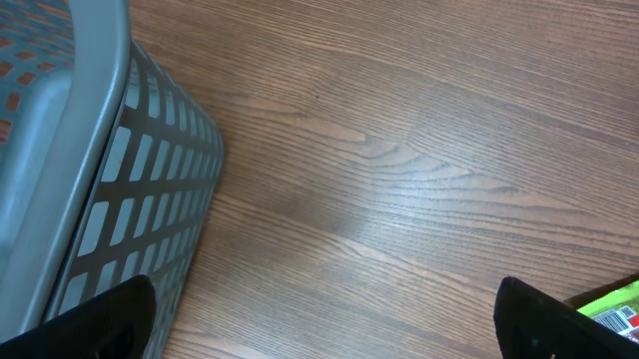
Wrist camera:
### Euclidean distance, fingertips → the basket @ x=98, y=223 (cm)?
12.8

### Robot, is the crinkled packet under 70cm from your finger tips? (yes/no)
Yes

